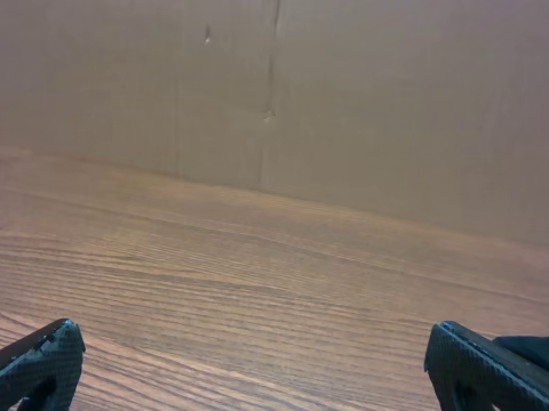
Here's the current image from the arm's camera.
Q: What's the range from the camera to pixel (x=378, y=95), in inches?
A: The camera is 21.6 in from pixel (x=378, y=95).
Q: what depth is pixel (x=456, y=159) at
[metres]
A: 0.574 m, roughly.
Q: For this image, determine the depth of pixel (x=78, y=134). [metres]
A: Approximately 0.655 m.
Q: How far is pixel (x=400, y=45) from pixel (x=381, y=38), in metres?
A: That's roughly 0.028 m.
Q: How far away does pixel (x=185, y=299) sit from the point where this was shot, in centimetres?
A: It's about 37.8 cm away.
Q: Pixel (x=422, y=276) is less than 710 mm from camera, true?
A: Yes
